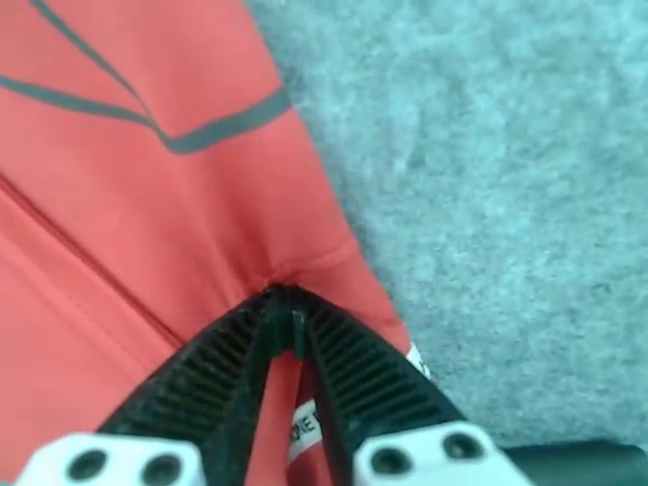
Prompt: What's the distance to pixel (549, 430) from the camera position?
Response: 132 mm.

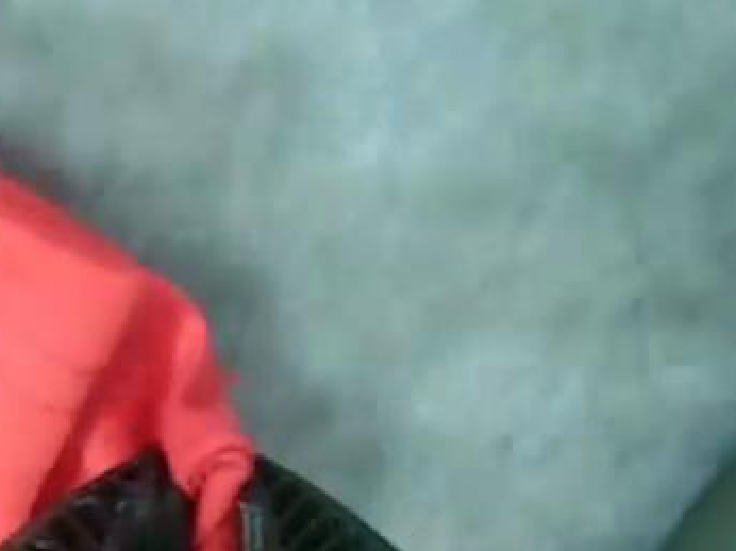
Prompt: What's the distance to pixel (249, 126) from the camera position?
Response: 120 mm.

